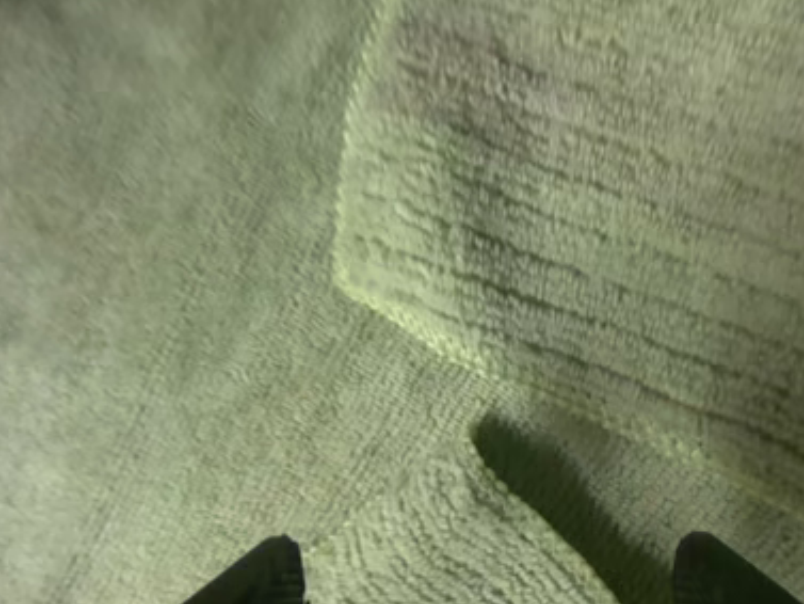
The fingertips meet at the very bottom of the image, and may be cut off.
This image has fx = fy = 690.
Query: Relative to my gripper, is the green cloth @ x=610, y=159 on the left or the right?
Result: Right.
Query: How far ahead of your fingertips is the green cloth @ x=610, y=159, counting only the way the gripper faces?
Result: 5.3 centimeters.
Query: In the gripper's own coordinates, how far up or down is the green cloth @ x=610, y=159 from its approach axis?
Result: 4.9 centimeters up.
